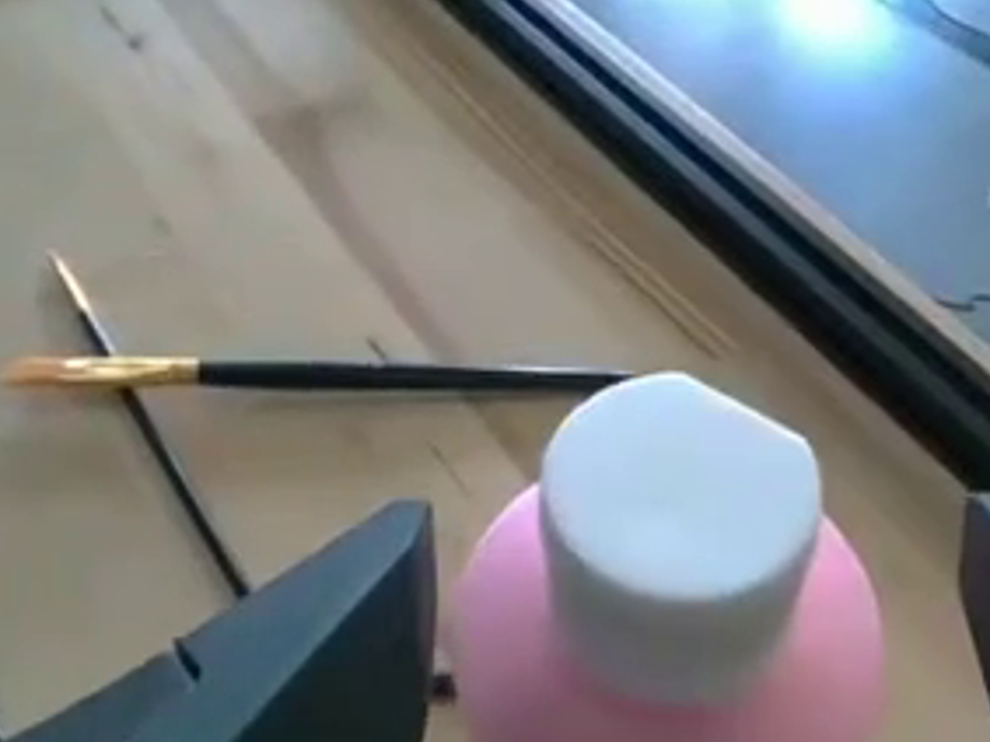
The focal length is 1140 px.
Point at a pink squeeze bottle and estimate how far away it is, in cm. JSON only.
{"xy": [666, 607], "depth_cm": 10.0}
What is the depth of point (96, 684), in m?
0.263
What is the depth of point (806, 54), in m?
1.927
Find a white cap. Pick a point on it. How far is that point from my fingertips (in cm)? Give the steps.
Where the fingertips would meet: pixel (724, 536), depth ≈ 10.9 cm
White cap: pixel (680, 512), depth ≈ 10.4 cm
Ahead = object depth - fingertip depth = 10.4 - 10.9 = -0.5 cm
Right of the fingertips ≈ -0.4 cm
Down from the fingertips ≈ -0.3 cm
Straight-line distance = √(ahead² + right² + down²) = √((-0.5)² + (-0.4)² + (-0.3)²) = 0.7 cm
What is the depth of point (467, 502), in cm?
30.0
